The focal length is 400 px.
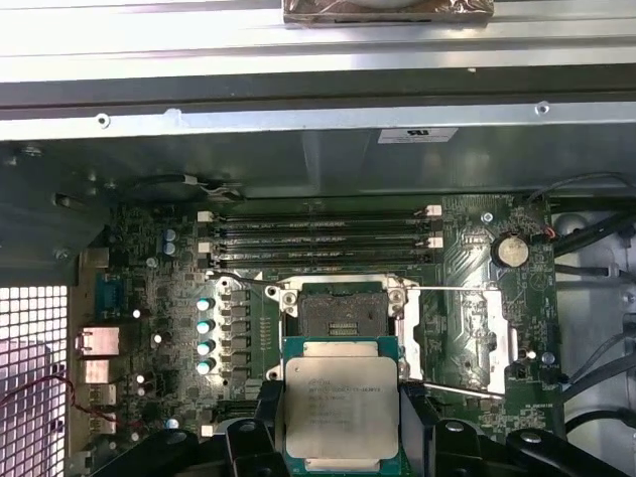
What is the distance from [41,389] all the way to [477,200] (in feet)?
0.932

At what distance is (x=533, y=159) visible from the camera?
0.650 ft

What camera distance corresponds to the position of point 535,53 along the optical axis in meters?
0.304

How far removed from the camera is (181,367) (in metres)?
0.265

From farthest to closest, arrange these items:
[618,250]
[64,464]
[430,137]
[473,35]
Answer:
[473,35] → [618,250] → [64,464] → [430,137]

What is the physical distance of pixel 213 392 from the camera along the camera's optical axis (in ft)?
0.862

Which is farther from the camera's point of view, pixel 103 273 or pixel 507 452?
pixel 103 273

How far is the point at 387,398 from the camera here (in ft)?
0.493

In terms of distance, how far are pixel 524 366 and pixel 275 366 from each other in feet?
0.540

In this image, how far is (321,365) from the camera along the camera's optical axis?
0.154 meters

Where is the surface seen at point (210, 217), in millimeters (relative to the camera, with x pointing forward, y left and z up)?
(257, 69, 13)

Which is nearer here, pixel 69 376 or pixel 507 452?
pixel 507 452

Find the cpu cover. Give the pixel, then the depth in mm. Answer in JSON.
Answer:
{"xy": [498, 345], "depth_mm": 219}

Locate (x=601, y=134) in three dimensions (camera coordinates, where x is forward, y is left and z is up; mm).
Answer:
(159, -113, 42)

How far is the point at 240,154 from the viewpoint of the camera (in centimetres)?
18.7

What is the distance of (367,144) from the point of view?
17.2 centimetres

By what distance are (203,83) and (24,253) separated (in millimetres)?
127

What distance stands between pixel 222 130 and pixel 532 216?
0.228m
